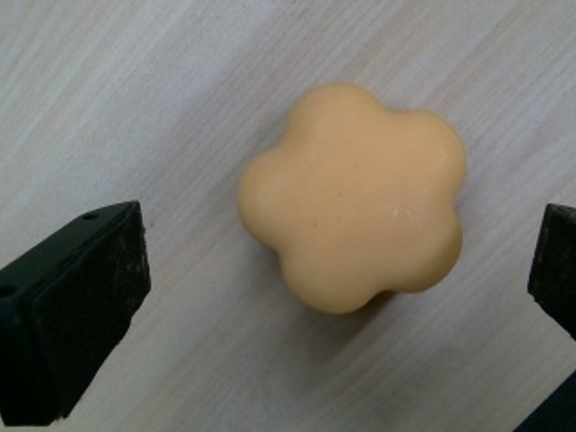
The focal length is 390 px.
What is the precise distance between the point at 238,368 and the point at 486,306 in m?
0.091

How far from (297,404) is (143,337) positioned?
60 millimetres

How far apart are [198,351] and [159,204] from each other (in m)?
0.054

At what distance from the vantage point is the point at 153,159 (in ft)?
0.453

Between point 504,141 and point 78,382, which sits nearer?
point 78,382

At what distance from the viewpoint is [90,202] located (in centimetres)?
14.1

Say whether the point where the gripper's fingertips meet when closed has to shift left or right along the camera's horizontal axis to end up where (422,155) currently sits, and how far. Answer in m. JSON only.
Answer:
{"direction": "right", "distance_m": 0.018}

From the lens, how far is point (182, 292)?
0.141 metres

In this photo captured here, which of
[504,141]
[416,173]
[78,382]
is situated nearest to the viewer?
[78,382]

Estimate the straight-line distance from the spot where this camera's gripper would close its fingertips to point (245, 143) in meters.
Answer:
0.048

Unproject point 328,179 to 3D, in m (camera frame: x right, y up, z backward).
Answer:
(0.011, 0.010, -0.102)

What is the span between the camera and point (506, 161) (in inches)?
5.11

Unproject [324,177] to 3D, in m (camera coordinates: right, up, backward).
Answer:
(0.010, 0.010, -0.102)

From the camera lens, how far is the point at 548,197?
0.426 ft

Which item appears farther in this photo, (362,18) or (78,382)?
(362,18)

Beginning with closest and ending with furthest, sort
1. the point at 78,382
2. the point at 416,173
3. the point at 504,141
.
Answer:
the point at 78,382 < the point at 416,173 < the point at 504,141

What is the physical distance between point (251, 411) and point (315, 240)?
7.8 cm

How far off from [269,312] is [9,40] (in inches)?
5.06

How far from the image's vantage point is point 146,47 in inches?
5.34

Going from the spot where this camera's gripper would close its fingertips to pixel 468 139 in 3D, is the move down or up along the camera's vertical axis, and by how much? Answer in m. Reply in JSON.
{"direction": "up", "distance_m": 0.028}

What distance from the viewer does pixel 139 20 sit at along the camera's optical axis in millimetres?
135

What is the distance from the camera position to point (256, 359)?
141mm

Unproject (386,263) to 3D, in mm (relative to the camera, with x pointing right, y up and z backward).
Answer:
(26, -13, -102)

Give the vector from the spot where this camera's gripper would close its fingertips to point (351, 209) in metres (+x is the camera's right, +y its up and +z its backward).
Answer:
(0.000, 0.004, 0.009)

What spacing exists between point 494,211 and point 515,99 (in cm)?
3.9

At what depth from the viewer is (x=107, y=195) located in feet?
0.460

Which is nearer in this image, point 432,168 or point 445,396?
point 432,168
